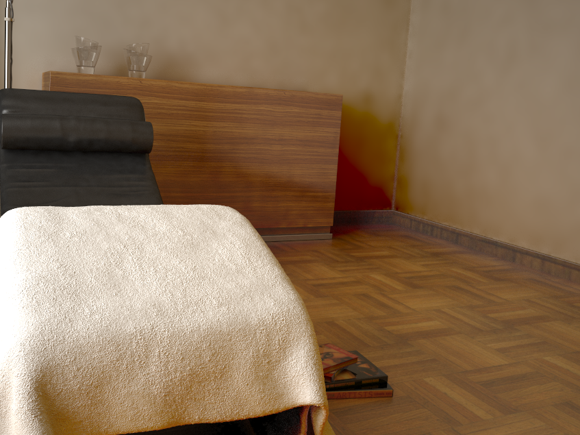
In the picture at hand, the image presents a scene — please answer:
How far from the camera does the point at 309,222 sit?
3.70m

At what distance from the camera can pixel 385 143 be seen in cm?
439

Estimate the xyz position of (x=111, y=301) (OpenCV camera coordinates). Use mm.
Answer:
(-349, 162, 1184)

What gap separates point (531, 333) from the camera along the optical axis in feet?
7.73

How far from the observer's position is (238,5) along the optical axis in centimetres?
368

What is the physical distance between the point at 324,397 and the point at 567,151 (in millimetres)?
2498

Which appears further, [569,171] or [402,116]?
[402,116]

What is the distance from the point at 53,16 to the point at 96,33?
236 millimetres

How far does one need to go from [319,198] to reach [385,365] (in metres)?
1.83

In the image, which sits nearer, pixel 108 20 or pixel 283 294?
pixel 283 294

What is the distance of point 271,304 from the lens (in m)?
1.30

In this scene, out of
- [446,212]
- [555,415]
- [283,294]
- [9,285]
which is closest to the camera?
[9,285]

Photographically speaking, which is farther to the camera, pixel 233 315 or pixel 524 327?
pixel 524 327

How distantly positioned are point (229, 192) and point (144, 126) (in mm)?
1076

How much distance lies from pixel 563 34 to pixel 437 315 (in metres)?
1.75

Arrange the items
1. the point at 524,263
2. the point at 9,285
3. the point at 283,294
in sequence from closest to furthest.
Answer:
1. the point at 9,285
2. the point at 283,294
3. the point at 524,263

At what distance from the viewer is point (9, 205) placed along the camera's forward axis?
6.65ft

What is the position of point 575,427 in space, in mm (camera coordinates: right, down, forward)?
(758, 555, 1663)

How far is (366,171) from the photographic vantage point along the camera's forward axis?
435 centimetres

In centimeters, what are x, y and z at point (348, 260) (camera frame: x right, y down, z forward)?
(31, 23, 329)

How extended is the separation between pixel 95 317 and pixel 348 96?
10.8 feet

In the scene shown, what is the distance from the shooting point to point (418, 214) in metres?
4.28

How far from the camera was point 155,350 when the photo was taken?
1143mm
